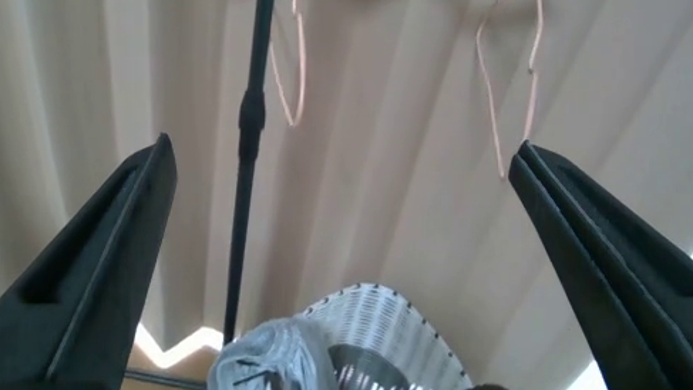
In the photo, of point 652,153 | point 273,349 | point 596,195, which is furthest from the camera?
point 652,153

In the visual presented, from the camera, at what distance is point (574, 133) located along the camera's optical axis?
2.628 feet

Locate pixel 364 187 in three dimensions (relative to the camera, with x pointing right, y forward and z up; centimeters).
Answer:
(3.3, 87.1, 1.5)

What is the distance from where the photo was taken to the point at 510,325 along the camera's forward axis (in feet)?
3.678

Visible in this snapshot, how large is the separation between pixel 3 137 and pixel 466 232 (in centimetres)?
86.6

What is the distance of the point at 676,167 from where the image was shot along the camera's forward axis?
2.599 feet

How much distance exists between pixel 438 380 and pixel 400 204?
1.033 feet

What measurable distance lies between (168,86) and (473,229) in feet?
2.068

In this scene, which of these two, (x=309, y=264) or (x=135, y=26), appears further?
(x=309, y=264)

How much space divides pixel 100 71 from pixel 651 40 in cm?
84.5

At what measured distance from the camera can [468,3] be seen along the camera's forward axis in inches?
26.11

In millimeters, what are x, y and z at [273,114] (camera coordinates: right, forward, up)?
(-124, 778, 137)

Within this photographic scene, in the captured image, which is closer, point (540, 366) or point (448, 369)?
point (448, 369)

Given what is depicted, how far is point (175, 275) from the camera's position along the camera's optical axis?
1.033m

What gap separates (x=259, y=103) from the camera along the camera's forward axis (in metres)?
0.560

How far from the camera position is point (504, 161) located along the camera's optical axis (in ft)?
2.735

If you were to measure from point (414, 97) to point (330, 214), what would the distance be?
0.286 meters

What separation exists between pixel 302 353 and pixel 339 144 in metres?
0.361

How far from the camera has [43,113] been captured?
755 mm

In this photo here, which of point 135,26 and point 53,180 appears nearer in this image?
point 135,26

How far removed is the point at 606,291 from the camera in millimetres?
134

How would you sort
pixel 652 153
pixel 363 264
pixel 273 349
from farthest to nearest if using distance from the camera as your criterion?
pixel 363 264, pixel 652 153, pixel 273 349

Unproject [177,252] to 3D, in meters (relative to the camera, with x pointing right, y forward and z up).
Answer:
(-0.367, 0.983, -0.125)
